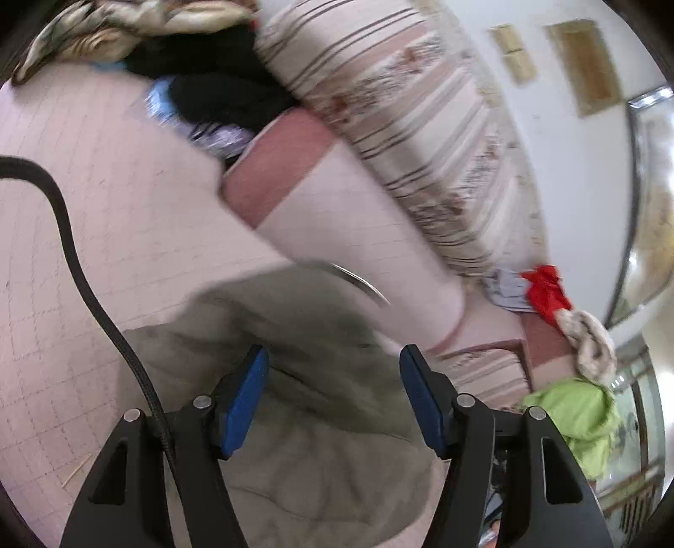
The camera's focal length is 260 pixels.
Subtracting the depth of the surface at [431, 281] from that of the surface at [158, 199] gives -0.349 m.
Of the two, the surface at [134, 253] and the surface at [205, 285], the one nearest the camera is the surface at [134, 253].
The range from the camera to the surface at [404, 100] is 0.365 m.
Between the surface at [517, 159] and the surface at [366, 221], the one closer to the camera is the surface at [366, 221].
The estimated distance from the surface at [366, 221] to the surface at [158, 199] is 0.373 m.
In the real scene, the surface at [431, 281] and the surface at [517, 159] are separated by 0.489 m, point to point.
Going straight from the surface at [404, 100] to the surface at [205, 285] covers 0.446 m.
